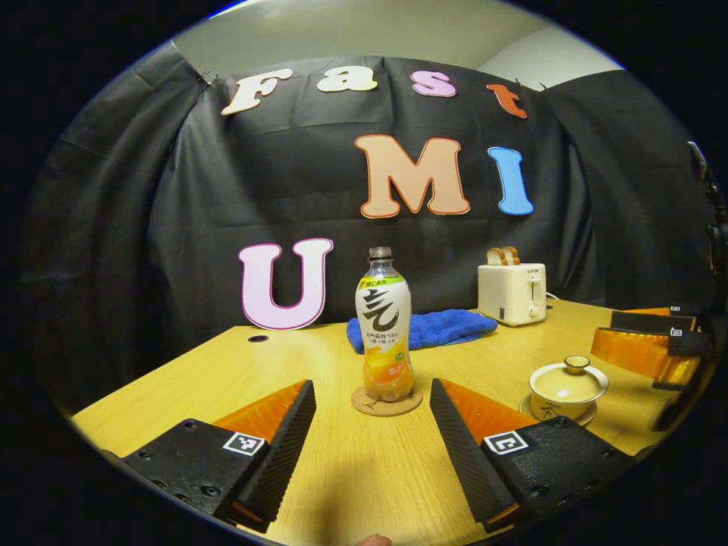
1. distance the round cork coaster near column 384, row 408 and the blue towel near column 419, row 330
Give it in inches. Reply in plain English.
About 10.1 inches.
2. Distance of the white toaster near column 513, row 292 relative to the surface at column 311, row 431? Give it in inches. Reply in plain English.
20.0 inches
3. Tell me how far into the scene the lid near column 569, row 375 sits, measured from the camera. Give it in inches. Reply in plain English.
The depth is 5.5 inches.
